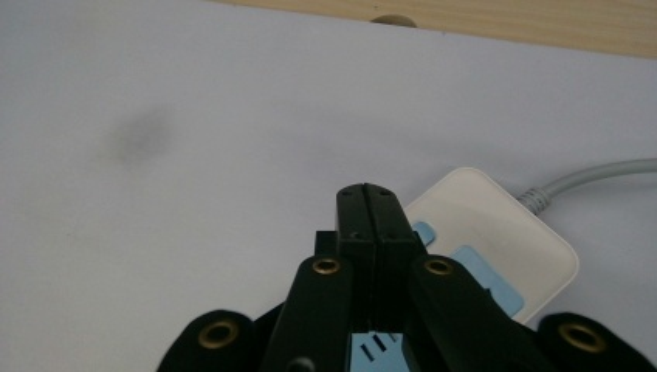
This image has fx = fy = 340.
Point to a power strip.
(502, 236)

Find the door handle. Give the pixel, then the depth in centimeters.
I can't see the door handle here.

